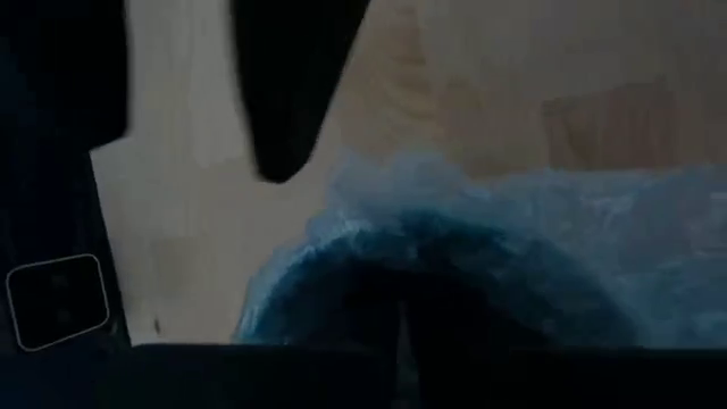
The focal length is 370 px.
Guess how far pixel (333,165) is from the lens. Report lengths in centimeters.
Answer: 17.6 cm
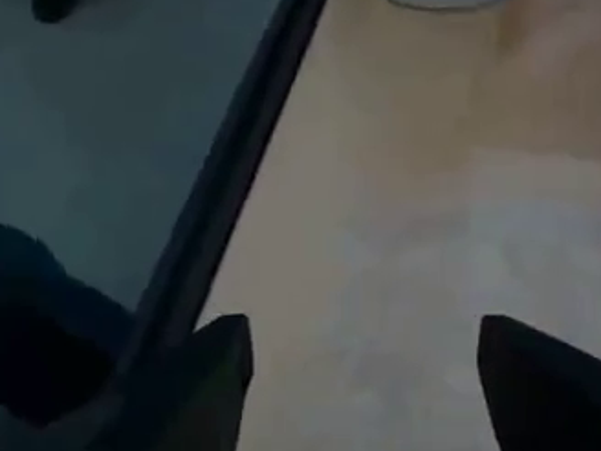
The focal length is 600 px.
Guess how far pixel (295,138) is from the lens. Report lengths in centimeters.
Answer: 23.2 cm
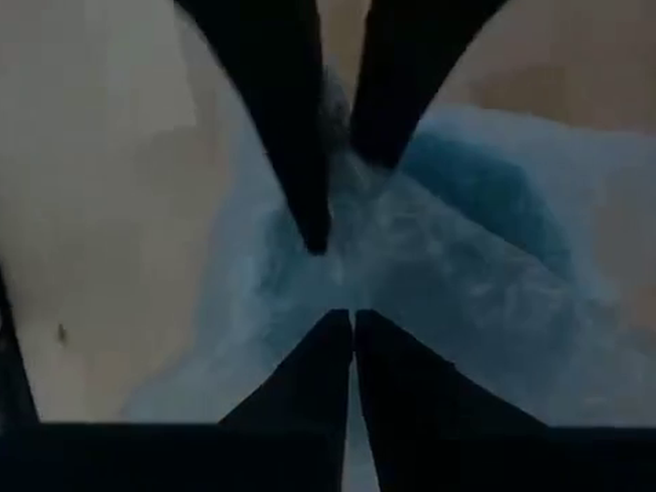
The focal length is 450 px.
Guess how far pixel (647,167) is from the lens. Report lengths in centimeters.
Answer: 21.0 cm
